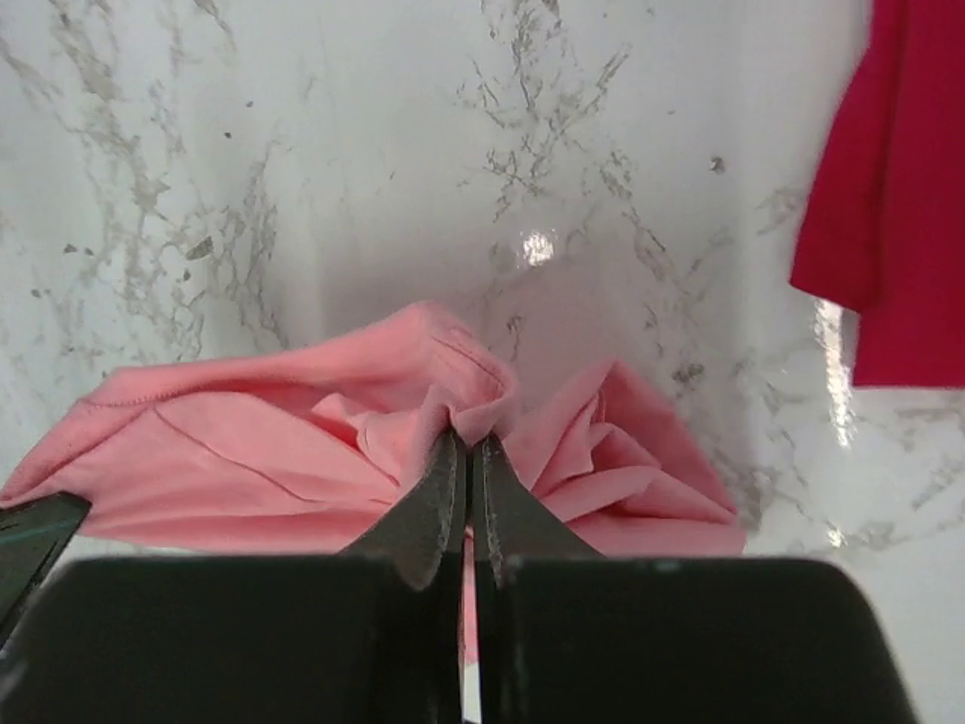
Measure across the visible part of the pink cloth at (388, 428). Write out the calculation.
Physical size ≈ 24.8 cm
Edges: (55, 427), (684, 429)
Apparent size = √((684 − 55)² + (429 − 427)²) = 629 px
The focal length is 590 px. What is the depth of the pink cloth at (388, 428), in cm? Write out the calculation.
Depth = focal length × physical size ÷ apparent size = 590 × 24.8 ÷ 629 = 23.3 cm
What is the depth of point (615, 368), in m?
0.223
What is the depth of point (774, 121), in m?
0.210
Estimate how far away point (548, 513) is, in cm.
9.4
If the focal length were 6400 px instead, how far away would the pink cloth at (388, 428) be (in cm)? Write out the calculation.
Depth = focal length × physical size ÷ apparent size = 6400 × 24.8 ÷ 629 = 252.3 cm
